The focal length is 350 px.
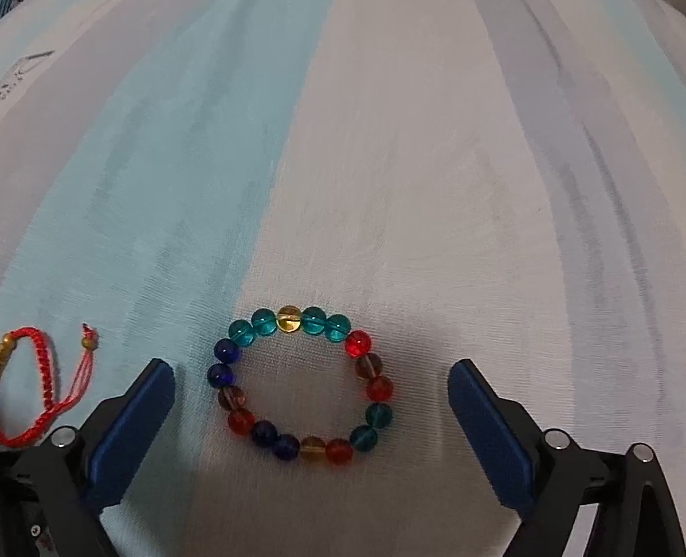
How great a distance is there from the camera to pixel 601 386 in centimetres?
12.9

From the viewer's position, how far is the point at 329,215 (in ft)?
0.515

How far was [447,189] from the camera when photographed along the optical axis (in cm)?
16.7

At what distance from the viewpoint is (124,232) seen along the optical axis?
148 mm

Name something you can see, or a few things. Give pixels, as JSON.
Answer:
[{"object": "bead bracelet", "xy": [300, 385]}]

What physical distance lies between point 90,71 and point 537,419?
1.291ft

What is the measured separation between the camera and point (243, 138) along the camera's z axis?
175 mm

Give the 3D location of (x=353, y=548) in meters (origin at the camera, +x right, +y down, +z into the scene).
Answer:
(0.006, 0.100, 0.103)

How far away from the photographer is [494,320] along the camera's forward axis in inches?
5.53

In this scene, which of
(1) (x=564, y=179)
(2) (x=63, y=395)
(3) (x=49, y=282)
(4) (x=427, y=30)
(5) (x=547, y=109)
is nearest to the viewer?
(2) (x=63, y=395)

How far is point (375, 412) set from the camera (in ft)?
0.396

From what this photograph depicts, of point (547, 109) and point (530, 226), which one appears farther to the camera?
point (547, 109)

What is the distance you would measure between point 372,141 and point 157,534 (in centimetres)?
21.2

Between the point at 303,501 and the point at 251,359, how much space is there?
2.29 inches

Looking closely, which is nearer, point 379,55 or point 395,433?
point 395,433

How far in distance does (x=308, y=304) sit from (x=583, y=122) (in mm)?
246

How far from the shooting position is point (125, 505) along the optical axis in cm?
9.9

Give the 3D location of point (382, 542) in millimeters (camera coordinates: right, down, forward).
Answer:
(17, 98, 104)
